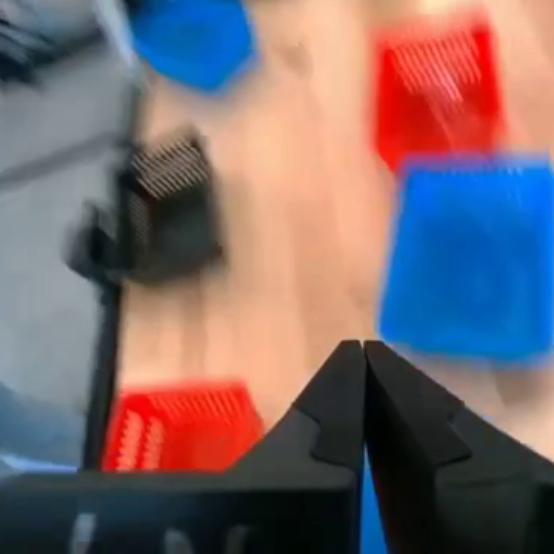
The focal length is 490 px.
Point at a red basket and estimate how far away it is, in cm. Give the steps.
Pixel: (188, 428)
Opposite edges: (111, 427), (262, 427)
Size in pixels = 262 - 111 = 151 px
Physical size ≈ 11.5 cm
Depth = focal length * physical size / size in pixels = 490 * 11.5 / 151 = 37.3 cm
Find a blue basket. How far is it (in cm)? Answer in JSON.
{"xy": [468, 302], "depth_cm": 34.9}
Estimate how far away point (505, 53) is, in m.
0.476
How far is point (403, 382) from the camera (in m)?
0.081
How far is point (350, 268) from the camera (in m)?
0.423
